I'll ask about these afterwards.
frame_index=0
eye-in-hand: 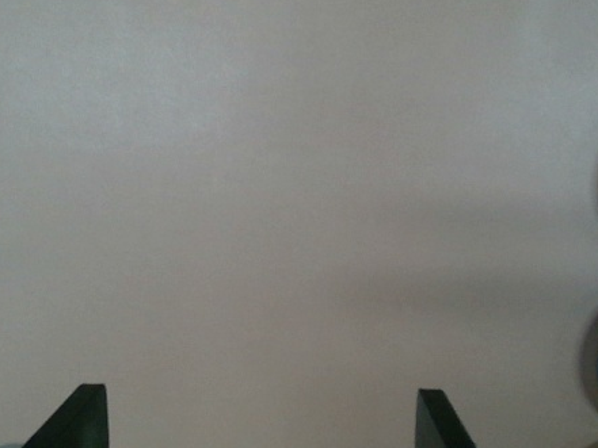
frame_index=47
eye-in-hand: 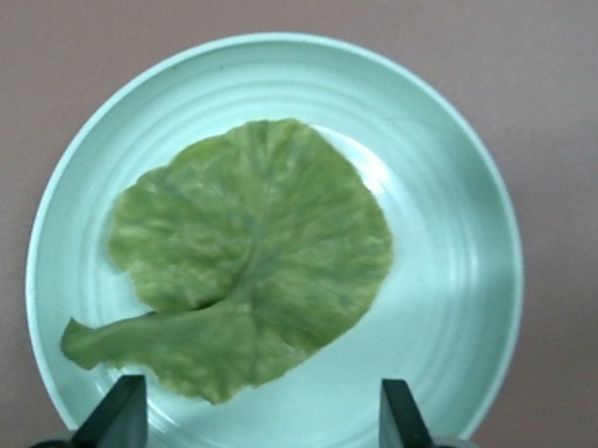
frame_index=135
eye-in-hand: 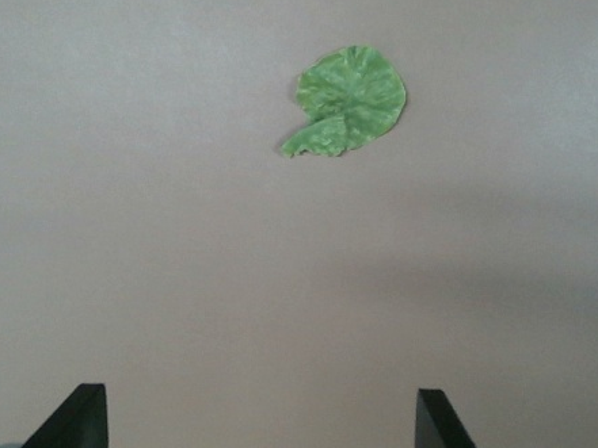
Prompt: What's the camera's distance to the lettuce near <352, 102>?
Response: About 57.0 centimetres.

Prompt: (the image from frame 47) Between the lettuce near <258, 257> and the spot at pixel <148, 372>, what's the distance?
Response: About 6.3 centimetres.

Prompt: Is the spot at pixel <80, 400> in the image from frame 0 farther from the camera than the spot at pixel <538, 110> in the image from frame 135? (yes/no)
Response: No.

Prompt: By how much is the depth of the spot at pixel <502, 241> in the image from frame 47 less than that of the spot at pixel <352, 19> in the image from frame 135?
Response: 33.2 centimetres.

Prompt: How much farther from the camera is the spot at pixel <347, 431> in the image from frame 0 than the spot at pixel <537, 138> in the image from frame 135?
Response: 8.9 centimetres.

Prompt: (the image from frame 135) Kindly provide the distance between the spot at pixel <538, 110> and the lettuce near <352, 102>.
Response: About 20.2 centimetres.

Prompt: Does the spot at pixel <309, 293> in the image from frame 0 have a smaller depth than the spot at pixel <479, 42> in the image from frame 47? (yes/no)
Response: No.

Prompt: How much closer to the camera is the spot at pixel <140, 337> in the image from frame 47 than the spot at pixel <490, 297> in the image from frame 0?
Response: 43.1 centimetres.

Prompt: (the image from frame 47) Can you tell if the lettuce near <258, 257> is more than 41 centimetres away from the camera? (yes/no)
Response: No.

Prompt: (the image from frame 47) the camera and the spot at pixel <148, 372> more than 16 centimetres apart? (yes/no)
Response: Yes.

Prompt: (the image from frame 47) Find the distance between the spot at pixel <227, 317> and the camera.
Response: About 20.3 centimetres.

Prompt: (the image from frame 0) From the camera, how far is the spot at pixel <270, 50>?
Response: About 58.9 centimetres.

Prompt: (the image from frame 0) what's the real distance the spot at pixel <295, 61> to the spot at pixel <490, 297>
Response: About 36.0 centimetres.

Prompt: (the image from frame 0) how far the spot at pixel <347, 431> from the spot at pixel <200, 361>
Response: About 20.5 centimetres.

